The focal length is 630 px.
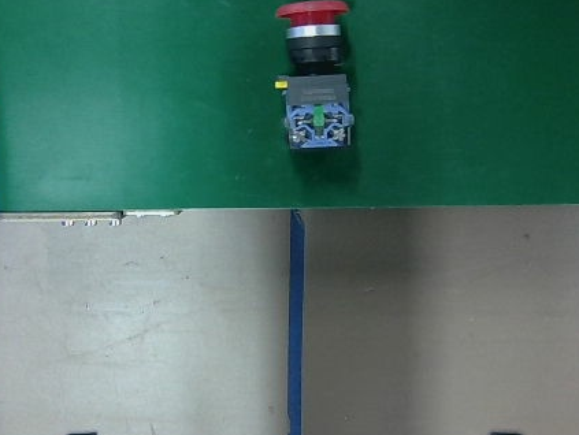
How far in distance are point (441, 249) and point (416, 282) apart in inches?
1.14

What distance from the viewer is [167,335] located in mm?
457

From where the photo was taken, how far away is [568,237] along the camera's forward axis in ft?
1.510

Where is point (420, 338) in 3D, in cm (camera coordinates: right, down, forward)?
(9.5, 8.8, 46.6)

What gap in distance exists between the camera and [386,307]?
462 millimetres

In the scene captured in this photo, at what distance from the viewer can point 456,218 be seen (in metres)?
0.455

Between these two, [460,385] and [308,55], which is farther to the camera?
[460,385]

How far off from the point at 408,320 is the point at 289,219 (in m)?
0.114

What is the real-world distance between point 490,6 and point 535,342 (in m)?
0.242

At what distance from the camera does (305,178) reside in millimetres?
375

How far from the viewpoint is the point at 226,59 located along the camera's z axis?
1.200 ft

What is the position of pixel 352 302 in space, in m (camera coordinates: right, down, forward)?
(0.045, 0.062, 0.460)

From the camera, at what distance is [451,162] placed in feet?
1.245

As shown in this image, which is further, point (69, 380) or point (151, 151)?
point (69, 380)

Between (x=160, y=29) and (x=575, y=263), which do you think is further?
(x=575, y=263)

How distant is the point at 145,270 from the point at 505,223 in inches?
10.11

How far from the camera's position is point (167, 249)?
1.470ft

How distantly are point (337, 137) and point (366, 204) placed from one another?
5.2 centimetres

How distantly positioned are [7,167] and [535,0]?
0.321m

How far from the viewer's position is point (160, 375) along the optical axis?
0.461 meters

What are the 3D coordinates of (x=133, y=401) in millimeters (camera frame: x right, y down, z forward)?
(-115, 136, 463)
